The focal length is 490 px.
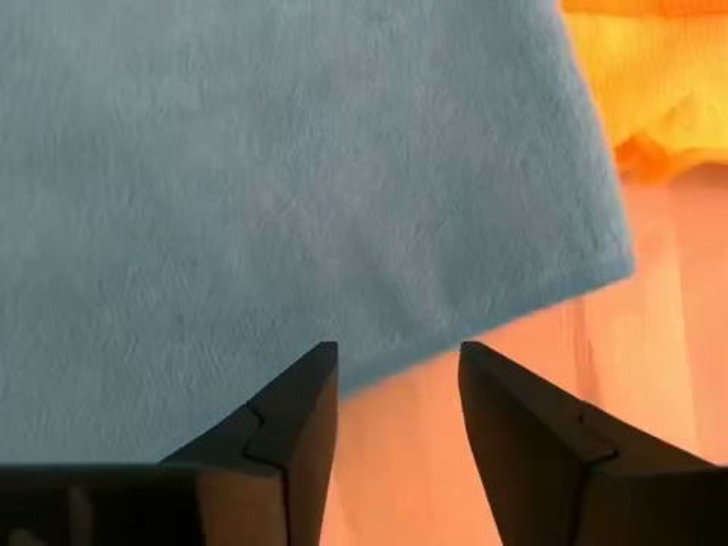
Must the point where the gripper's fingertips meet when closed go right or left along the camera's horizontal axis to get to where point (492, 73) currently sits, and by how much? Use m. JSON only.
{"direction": "right", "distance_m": 0.024}

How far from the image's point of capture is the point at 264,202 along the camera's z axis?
4.91 inches

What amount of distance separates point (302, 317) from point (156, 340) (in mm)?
35

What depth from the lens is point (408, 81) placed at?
0.133 m

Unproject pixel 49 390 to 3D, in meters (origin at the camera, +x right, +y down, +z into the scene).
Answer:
(-0.070, 0.026, 0.109)

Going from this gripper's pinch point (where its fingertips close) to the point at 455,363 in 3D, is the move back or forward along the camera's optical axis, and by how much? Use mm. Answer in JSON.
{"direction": "forward", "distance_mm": 36}

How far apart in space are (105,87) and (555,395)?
0.375ft

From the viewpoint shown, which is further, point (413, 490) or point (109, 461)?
point (413, 490)

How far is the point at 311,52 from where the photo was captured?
127mm

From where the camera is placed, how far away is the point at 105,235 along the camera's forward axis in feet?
0.371

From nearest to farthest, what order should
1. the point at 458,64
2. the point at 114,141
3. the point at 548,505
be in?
the point at 548,505, the point at 114,141, the point at 458,64

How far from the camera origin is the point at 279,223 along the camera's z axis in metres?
0.126

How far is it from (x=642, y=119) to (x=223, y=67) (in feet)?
0.394

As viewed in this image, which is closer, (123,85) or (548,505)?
(548,505)

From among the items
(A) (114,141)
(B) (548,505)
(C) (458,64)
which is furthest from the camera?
(C) (458,64)

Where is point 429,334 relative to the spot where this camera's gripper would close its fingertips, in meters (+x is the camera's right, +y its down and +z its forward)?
(0.007, -0.003, 0.021)

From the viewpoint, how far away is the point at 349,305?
13.1cm

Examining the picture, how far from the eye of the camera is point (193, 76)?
11.9 cm

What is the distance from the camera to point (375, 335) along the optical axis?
131 millimetres

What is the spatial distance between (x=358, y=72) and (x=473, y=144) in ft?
0.119

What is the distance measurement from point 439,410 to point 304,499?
0.264ft

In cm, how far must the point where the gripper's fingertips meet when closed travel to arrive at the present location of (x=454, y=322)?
2.6

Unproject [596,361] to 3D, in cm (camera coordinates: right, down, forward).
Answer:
(7.7, 3.0, 16.4)

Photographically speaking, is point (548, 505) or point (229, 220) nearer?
point (548, 505)

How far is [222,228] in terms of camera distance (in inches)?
4.79

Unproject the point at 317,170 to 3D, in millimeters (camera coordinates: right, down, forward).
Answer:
(-12, -26, 128)

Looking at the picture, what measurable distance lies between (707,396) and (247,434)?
0.189 meters
